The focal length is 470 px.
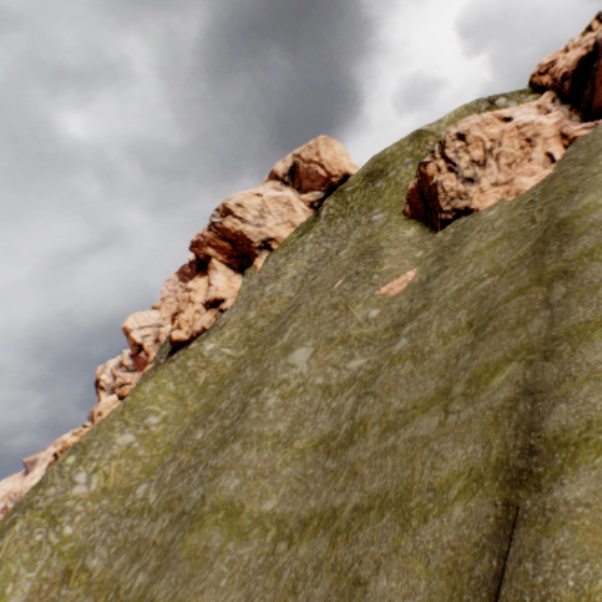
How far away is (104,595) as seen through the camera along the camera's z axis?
72.9ft

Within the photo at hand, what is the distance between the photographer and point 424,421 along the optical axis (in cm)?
1365

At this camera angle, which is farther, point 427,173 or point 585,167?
point 427,173

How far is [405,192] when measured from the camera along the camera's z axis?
44.6 metres

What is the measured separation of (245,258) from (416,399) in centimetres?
5256

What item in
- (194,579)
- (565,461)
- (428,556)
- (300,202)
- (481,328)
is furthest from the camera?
(300,202)

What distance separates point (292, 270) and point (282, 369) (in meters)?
23.0

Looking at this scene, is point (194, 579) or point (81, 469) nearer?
point (194, 579)

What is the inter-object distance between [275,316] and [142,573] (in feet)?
74.0

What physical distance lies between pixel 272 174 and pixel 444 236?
4485cm

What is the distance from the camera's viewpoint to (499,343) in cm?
1291

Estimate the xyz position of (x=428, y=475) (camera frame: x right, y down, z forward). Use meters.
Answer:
(3.07, 4.06, 11.52)

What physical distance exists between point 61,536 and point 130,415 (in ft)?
28.3

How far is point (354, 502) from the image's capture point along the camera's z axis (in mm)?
13702

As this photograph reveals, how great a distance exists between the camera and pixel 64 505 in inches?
1184

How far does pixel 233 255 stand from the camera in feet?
217

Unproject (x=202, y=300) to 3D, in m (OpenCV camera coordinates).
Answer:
(-12.55, -0.53, 64.40)

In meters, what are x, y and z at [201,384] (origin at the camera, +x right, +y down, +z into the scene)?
(-7.06, 5.80, 36.80)

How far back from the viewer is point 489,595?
7.44m

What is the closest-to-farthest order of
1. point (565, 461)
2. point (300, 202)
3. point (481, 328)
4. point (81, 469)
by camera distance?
point (565, 461) → point (481, 328) → point (81, 469) → point (300, 202)

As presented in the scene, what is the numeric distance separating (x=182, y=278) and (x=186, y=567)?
6445 centimetres

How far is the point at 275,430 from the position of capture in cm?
2240
